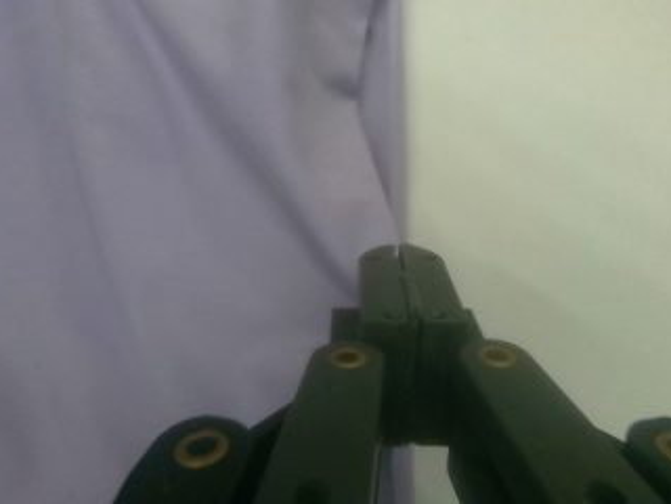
Q: In the actual world, the point at (284, 288) is how far from the point at (334, 305)?
A: 16 mm
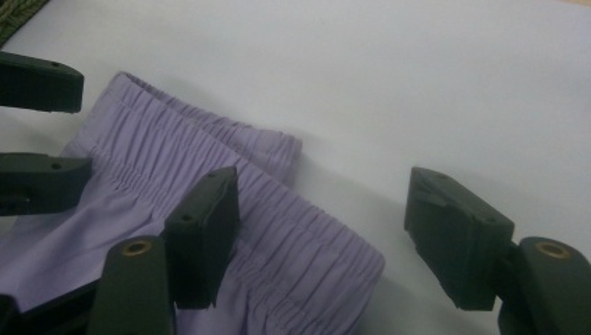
Q: In the actual world, the point at (163, 84) is how far from the point at (42, 62)?
a: 30 mm
b: 55 mm
A: b: 55 mm
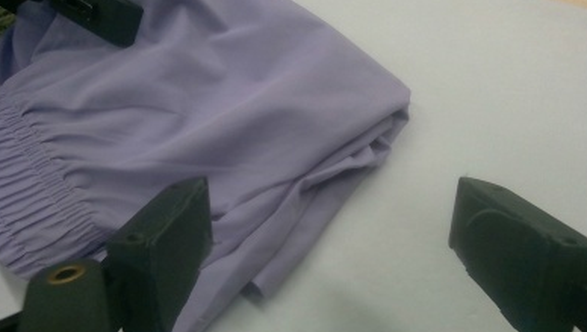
Q: In the actual world, the point at (76, 35) is how far from the point at (490, 323)?
a: 306 mm
b: 143 mm
A: a: 306 mm
